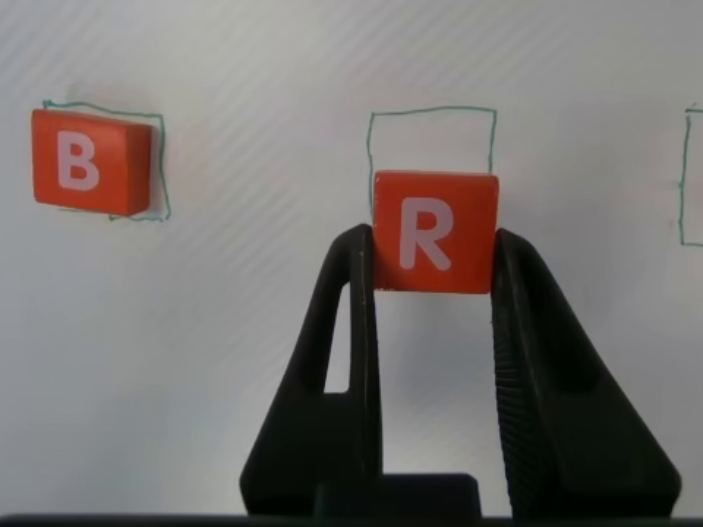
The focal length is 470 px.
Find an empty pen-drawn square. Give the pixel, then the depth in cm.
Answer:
(432, 135), 15.8 cm

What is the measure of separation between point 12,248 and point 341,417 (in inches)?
6.36

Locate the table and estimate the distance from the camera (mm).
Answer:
(221, 337), 183 mm

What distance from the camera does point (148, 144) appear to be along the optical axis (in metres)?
0.164

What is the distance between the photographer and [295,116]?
0.160 meters

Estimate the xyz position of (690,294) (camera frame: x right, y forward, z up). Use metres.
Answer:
(0.127, 0.167, -0.012)

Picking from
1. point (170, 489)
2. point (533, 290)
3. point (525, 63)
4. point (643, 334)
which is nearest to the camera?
point (533, 290)

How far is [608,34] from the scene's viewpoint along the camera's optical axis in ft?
0.476

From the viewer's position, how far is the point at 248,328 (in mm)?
182

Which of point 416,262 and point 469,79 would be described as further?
point 469,79

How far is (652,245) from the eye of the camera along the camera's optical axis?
0.533 ft

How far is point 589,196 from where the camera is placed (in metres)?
0.159

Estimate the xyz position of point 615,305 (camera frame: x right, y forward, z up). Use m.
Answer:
(0.099, 0.170, -0.016)

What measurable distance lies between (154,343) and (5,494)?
100mm

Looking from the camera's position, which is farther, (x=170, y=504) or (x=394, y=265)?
(x=170, y=504)

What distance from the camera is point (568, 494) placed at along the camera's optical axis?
6.2 centimetres

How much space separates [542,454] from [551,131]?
0.118 m

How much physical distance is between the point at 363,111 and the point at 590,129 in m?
0.077

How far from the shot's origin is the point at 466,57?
0.150m
